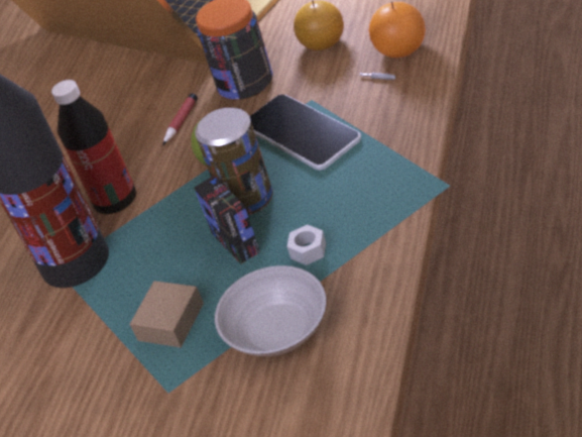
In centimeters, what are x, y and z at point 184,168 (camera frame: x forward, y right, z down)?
(136.9, -13.9, -6.6)

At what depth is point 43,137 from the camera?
3.727 feet

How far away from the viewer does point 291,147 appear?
1.336m

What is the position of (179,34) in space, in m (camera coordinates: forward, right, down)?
(1.466, -0.156, -0.256)

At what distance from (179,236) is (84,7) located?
44.3cm

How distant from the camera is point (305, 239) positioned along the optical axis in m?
1.214

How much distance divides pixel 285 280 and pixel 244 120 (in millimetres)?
194

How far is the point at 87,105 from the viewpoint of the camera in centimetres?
125.2

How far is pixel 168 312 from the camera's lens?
1147 mm

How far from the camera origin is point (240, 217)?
3.870ft

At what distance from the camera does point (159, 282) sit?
1.183m

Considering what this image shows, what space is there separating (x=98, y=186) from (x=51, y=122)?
9.99 inches

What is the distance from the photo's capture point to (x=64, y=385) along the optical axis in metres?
1.147

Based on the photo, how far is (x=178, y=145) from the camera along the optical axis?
55.35 inches

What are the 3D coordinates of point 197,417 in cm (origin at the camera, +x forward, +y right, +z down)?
(107.5, -9.6, 20.3)
